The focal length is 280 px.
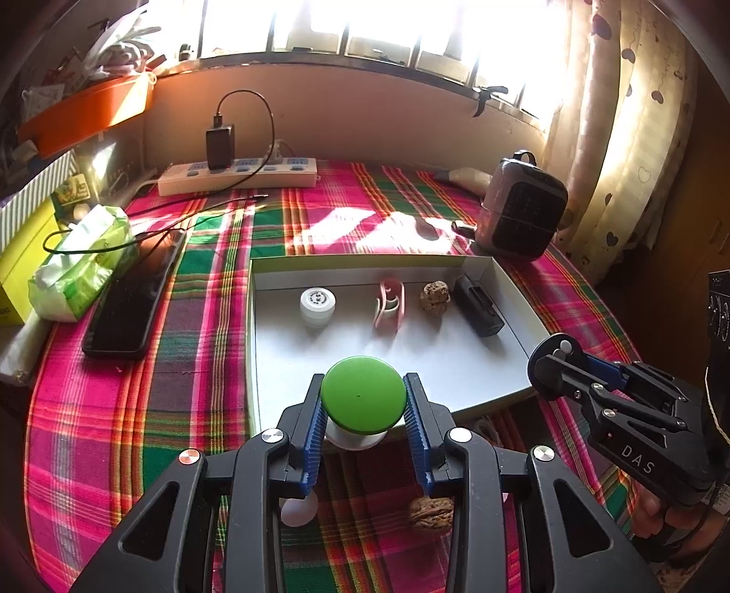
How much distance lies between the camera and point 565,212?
0.43 m

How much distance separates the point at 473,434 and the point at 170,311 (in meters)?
0.24

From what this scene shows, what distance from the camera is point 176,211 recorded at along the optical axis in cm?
30.3

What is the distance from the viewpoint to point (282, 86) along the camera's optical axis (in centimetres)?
38.2

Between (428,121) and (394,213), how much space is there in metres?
0.29

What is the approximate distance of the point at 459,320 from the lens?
0.828 feet

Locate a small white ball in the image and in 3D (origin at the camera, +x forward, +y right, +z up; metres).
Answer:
[299, 509], at (0.114, -0.033, -0.100)

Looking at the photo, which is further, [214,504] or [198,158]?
[198,158]

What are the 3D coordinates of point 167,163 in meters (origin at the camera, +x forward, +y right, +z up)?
(0.410, -0.402, 0.299)

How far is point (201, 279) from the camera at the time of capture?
0.23m

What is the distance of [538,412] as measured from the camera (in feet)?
0.66

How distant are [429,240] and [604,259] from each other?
807 mm

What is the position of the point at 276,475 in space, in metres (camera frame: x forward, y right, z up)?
(0.067, -0.025, -0.047)

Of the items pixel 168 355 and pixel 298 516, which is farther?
pixel 168 355

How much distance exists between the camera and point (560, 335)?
160mm

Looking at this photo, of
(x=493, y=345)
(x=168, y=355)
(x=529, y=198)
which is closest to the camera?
(x=168, y=355)

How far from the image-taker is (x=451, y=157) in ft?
1.79

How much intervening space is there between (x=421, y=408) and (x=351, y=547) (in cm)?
10.7
